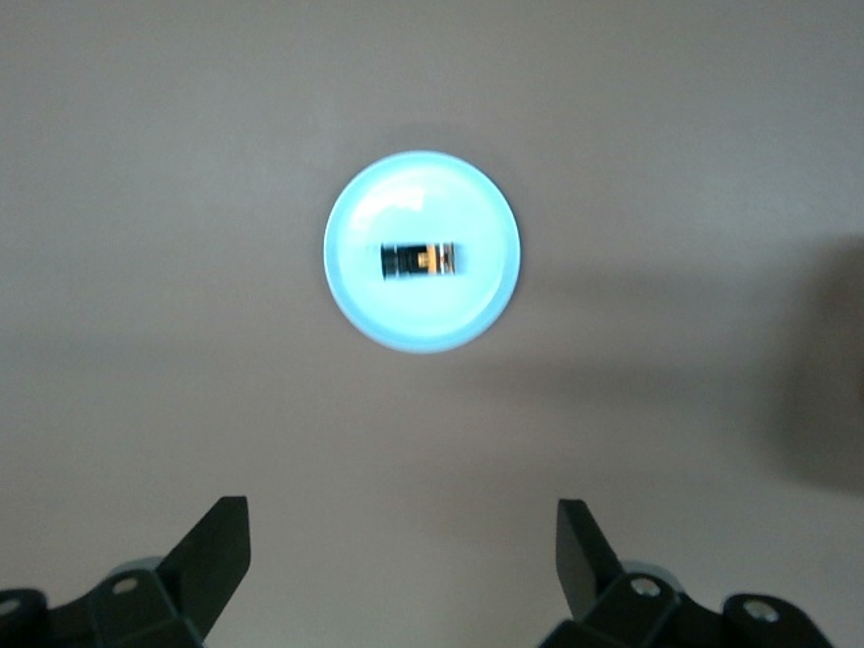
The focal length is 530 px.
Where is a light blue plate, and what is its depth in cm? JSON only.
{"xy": [415, 196], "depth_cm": 49.2}
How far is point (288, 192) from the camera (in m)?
0.505
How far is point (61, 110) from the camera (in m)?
0.499
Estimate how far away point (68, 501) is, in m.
0.578
